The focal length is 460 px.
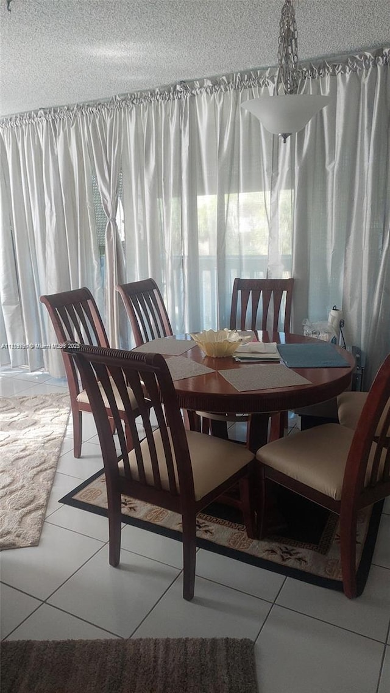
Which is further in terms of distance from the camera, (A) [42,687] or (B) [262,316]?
(B) [262,316]

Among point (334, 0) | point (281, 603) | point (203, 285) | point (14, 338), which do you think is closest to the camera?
point (281, 603)

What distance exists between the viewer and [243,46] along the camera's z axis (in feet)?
8.76

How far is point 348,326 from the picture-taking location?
10.3 feet

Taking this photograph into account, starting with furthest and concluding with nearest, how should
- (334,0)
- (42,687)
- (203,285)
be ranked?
(203,285) → (334,0) → (42,687)

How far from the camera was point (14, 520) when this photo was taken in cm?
223

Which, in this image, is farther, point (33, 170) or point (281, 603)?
point (33, 170)

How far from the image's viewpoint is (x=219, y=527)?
7.08ft

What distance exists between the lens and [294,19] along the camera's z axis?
196 cm

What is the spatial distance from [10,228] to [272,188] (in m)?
2.61

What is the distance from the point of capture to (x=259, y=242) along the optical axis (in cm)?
337

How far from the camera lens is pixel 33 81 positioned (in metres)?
3.20

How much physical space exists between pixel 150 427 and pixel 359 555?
109cm

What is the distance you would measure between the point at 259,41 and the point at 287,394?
2.07 m

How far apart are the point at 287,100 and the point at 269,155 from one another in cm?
134

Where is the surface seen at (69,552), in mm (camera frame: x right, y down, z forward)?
(-544, 896, 2012)

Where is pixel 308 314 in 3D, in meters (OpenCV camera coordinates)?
(0.81, -0.23, 3.31)

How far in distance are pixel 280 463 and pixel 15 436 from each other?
205 cm

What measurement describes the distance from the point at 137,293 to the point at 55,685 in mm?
2151

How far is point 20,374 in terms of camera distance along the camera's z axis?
15.0 ft

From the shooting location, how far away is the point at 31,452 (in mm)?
2910

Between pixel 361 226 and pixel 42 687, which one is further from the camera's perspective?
pixel 361 226

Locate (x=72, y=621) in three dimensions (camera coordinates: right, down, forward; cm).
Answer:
(-44, 98, 166)
